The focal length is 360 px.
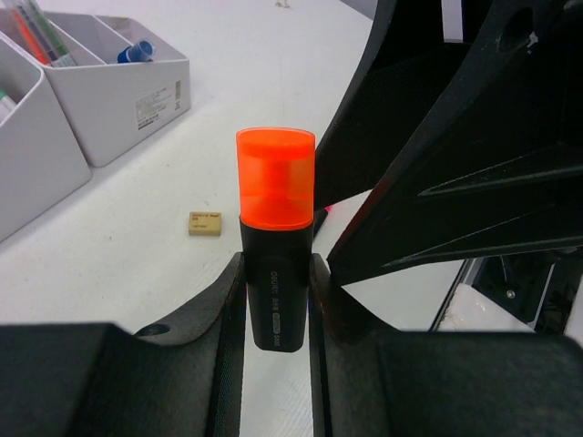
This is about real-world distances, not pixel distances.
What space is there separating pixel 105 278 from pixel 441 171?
0.329 meters

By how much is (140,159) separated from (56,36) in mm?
133

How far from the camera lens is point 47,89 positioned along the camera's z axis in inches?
10.66

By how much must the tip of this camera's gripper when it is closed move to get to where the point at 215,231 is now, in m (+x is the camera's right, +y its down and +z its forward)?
(-0.076, -0.014, 0.216)

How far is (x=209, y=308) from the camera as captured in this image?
90 millimetres

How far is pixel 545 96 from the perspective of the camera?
0.083 metres

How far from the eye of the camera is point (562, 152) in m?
0.088

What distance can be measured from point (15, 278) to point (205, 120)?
0.846ft

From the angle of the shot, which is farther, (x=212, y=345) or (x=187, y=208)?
(x=187, y=208)

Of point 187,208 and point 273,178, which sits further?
point 187,208

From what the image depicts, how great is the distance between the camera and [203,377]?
0.061 meters

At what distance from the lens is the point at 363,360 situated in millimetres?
43

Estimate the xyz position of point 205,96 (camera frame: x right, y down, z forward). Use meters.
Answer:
(-0.120, -0.162, 0.462)

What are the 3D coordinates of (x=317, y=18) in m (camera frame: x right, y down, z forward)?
(0.034, -0.340, 0.590)

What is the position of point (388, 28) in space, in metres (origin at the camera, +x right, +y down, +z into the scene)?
(0.033, -0.070, 0.129)

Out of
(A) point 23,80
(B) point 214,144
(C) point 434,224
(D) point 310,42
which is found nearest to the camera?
(C) point 434,224

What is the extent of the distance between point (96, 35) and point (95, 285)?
0.258 meters

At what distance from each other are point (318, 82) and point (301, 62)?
0.046m

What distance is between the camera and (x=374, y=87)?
0.139 metres

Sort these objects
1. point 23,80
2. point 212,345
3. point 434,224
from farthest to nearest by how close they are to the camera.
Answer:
point 23,80, point 434,224, point 212,345

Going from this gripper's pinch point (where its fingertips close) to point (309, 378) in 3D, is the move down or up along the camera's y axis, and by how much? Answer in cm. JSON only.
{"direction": "down", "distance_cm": 11.9}

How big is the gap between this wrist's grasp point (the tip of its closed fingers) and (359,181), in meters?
0.056

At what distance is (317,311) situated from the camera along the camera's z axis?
94 mm

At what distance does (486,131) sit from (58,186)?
37.7 cm

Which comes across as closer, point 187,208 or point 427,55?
point 427,55

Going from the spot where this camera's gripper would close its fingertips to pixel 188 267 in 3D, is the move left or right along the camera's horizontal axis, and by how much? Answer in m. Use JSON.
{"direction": "left", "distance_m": 0.100}

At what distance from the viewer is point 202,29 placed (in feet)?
1.720
